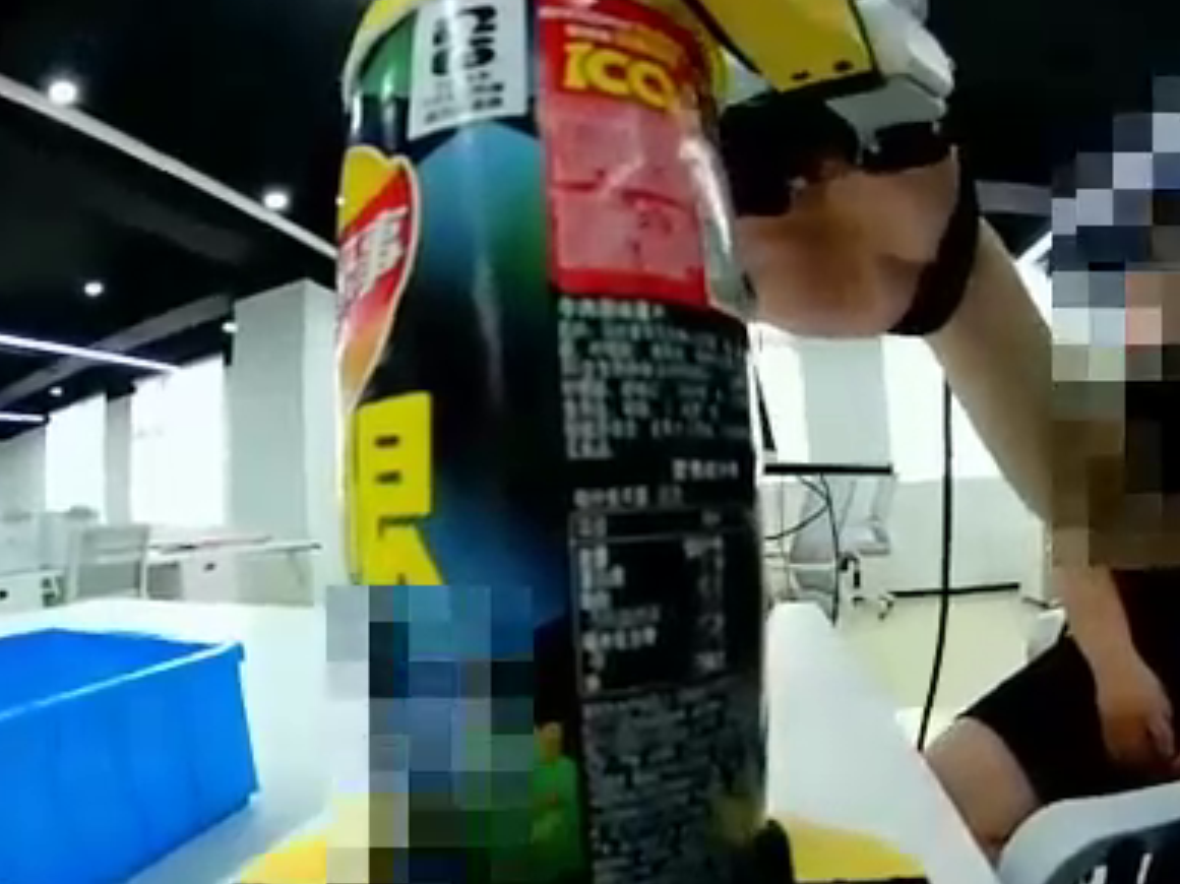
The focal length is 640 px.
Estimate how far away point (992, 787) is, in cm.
55.3
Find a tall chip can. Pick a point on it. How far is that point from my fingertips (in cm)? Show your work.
Where the fingertips would meet: at (565, 770), depth ≈ 12.4 cm
Tall chip can: at (547, 428), depth ≈ 6.9 cm
Forward = object depth - fingertip depth = 6.9 - 12.4 = -5.5 cm
Right of the fingertips ≈ -0.1 cm
Down from the fingertips ≈ -6.1 cm
Total distance = √(forward² + right² + down²) = √((-5.5)² + (-0.1)² + (-6.1)²) = 8.2 cm
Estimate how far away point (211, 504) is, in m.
4.914
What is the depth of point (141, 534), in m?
2.332
